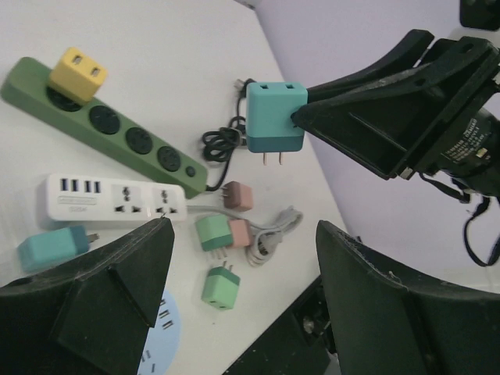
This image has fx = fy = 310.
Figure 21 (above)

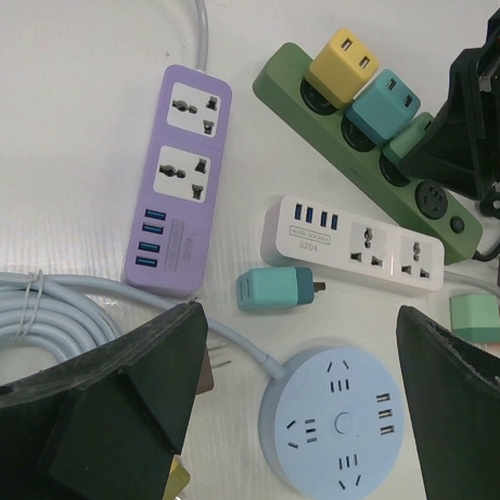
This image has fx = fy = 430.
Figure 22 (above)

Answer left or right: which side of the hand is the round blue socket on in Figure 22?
Right

